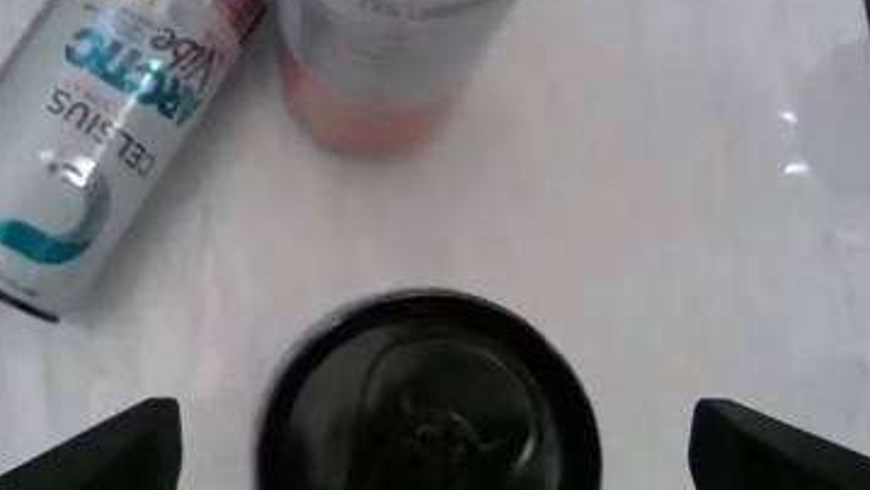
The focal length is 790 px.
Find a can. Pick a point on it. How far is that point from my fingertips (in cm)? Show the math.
Where the fingertips would meet: at (431, 431), depth ≈ 11.0 cm
Can: at (90, 105), depth ≈ 22.2 cm
Forward = object depth - fingertip depth = 22.2 - 11.0 = 11.2 cm
Right of the fingertips ≈ -8.6 cm
Down from the fingertips ≈ -7.3 cm
Straight-line distance = √(forward² + right² + down²) = √(11.2² + (-8.6)² + (-7.3)²) = 15.9 cm
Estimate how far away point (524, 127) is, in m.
0.296
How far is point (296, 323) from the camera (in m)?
0.281
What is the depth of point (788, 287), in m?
0.302
